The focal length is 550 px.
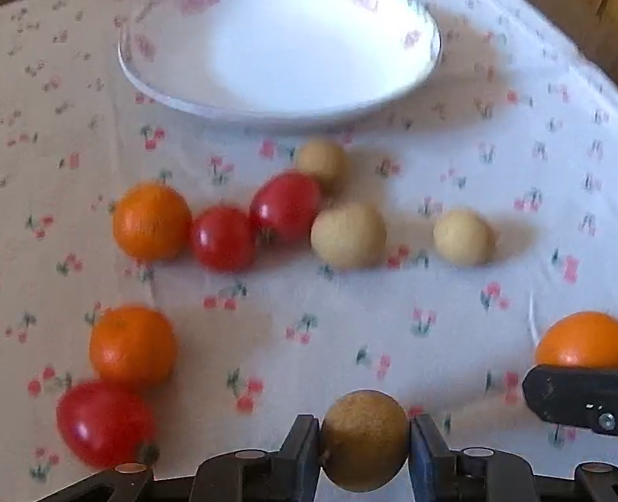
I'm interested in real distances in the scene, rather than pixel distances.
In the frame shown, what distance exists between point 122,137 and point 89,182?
3.6cm

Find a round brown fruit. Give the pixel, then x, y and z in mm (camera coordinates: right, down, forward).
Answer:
(366, 440), at (15, 50, 140)

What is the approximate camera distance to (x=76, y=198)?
25.9cm

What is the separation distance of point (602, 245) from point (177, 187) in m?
0.218

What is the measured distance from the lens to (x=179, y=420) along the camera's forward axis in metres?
0.193

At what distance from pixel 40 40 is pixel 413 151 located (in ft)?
0.952

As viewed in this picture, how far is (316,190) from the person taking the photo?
0.796 ft

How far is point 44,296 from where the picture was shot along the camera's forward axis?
8.78 inches

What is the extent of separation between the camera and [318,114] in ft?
0.863

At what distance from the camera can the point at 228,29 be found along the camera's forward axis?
1.135ft

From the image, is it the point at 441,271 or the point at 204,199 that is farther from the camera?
the point at 204,199

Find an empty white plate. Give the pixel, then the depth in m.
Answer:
(407, 5), 0.327 m

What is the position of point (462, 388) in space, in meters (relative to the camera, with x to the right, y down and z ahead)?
(0.060, 0.054, 0.207)

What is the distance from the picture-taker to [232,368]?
20.8 centimetres

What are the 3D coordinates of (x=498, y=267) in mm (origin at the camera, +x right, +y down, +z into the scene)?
(88, 7, 245)

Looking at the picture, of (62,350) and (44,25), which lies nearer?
(62,350)

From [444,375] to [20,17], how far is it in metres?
0.424

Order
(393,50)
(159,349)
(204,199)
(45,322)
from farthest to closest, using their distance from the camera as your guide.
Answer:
(393,50)
(204,199)
(45,322)
(159,349)

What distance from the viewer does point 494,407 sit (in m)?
0.202
